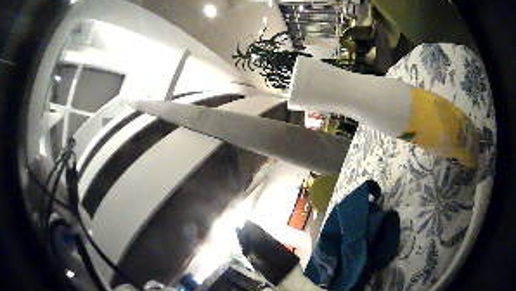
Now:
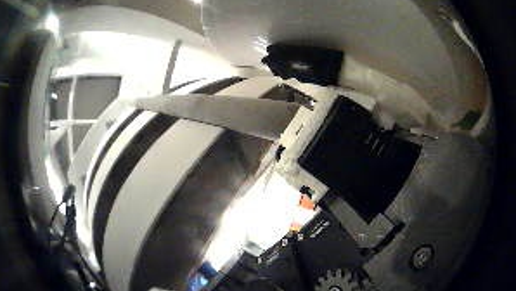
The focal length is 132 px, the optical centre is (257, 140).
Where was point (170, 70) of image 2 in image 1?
[176, 78]
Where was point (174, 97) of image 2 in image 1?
[175, 105]
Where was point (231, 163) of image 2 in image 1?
[225, 176]
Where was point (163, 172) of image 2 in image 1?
[159, 176]
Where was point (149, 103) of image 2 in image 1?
[150, 106]
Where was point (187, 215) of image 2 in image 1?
[178, 222]
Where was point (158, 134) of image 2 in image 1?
[157, 138]
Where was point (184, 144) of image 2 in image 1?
[182, 152]
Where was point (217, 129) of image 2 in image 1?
[216, 141]
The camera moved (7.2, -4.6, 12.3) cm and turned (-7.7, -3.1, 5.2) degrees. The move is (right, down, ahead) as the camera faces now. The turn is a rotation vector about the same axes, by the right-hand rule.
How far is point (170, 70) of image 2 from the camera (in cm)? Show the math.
Match in image 1: (176, 78)
Lens distortion: too large to triangulate
Estimated depth ≈ 319.3 cm
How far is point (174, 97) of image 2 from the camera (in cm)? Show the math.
Match in image 1: (175, 105)
Lens distortion: too large to triangulate
Estimated depth ≈ 267.3 cm
